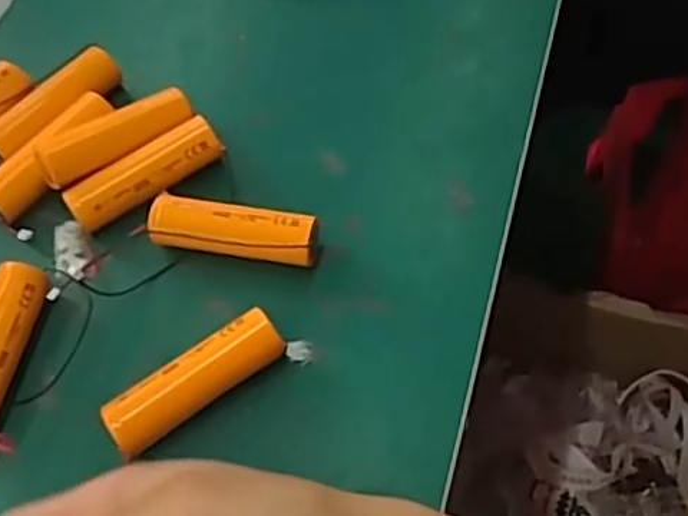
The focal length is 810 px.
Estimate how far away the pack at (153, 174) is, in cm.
37.1
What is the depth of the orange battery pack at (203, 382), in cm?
31.9
